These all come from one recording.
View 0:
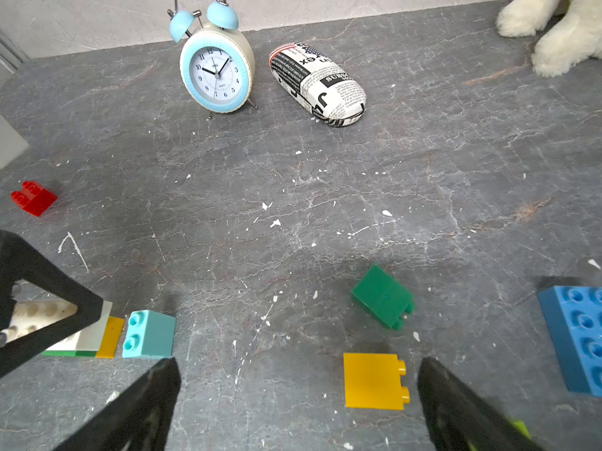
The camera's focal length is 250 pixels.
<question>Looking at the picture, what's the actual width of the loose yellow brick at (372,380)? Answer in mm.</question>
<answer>39</answer>
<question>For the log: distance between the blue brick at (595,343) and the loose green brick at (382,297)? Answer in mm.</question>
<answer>131</answer>
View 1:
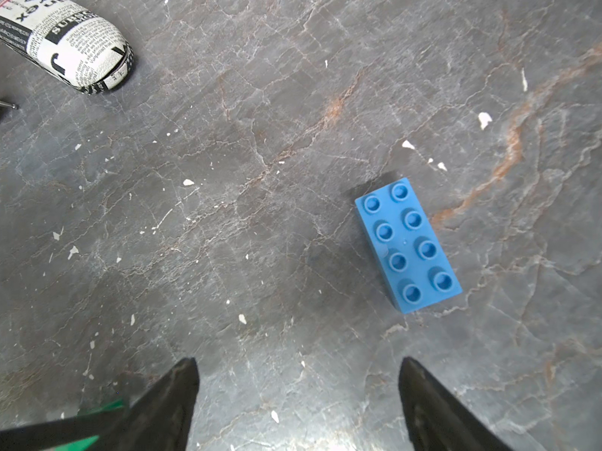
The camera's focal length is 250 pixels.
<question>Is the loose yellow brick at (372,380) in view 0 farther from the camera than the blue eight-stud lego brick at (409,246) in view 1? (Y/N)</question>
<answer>Y</answer>
